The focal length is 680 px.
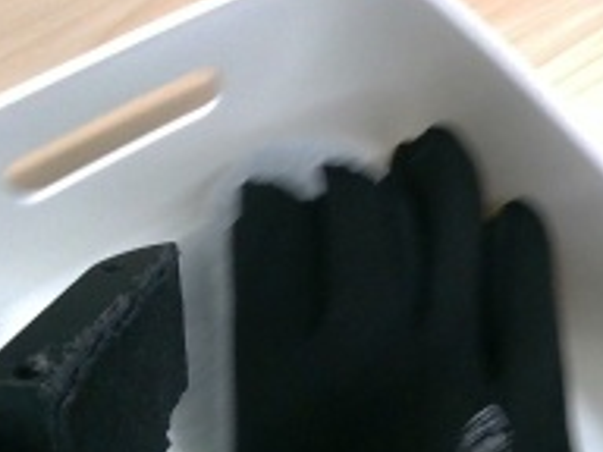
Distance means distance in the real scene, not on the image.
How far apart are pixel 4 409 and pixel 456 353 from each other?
16.3 cm

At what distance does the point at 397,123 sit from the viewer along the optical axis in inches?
9.65

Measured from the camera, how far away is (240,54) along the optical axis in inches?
8.66

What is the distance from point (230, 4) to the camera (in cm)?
20.3

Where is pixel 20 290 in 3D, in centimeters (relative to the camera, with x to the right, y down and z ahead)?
(-9.9, 2.3, 25.3)

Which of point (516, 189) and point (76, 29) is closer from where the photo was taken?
point (516, 189)

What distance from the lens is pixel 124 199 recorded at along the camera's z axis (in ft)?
0.805

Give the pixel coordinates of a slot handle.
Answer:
[117, 130]

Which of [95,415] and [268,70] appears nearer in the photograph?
[95,415]

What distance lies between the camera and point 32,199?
22.2 cm

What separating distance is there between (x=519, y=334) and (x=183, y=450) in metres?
0.123

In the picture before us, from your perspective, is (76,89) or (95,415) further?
(76,89)

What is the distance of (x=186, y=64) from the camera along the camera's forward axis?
0.212 m

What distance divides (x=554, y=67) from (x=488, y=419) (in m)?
0.175

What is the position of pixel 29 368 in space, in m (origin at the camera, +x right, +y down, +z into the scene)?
(-0.026, 0.014, 0.069)

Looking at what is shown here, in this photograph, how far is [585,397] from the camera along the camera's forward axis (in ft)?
0.749

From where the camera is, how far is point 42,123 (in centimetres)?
20.0

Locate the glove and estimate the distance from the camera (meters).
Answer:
[403,384], 0.207 meters

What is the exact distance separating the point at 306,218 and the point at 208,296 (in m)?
0.053
